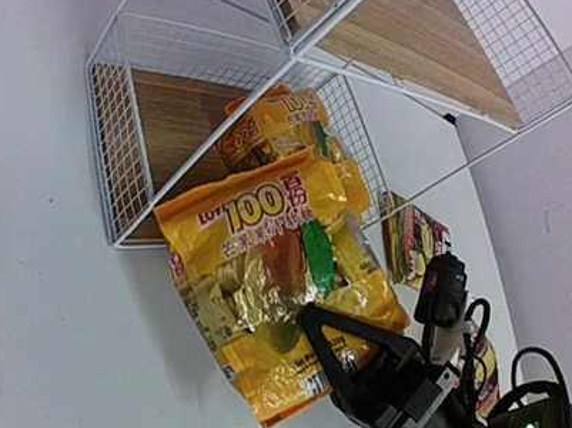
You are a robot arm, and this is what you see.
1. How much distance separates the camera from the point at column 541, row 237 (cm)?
Around 82.9 cm.
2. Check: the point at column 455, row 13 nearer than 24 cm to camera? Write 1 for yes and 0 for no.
0
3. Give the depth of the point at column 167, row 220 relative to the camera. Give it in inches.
I'd estimate 12.6 in.
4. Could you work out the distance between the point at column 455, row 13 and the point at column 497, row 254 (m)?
My estimate is 0.582 m.
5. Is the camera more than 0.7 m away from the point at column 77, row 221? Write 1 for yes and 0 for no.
0
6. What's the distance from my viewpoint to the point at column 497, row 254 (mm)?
896 mm from the camera.
